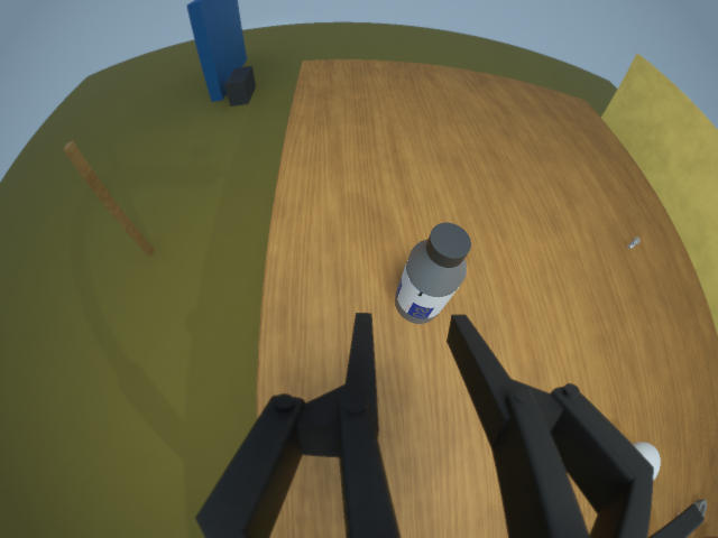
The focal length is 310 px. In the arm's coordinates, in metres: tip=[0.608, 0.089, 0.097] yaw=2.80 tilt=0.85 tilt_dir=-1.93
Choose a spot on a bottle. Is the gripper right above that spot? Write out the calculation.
Bottle: at (433, 274)
Where the gripper would land if lowered vertically: (371, 386)
Gap right in the image ≈ 0.037 m
Gap up in the image ≈ 0.068 m
Image right, in the arm's axes = (cos(yaw), sin(yaw)) = (cos(2.80), sin(2.80)) = (-0.942, 0.335)
Image up, in the arm's axes = (-sin(yaw), cos(yaw)) = (-0.335, -0.942)
Move = gap right * image right + gap up * image up = 0.037 * (-0.942, 0.335) + 0.068 * (-0.335, -0.942) = (-0.058, -0.052) m
Goal = tip + move = (0.608, 0.089) + (-0.058, -0.052) = (0.550, 0.037) m
Distance to move = sqrt((-0.058)^2 + (-0.052)^2) = 0.078 m
Lined up (within 0.02 m)? 0.078 >= 0.02, so no
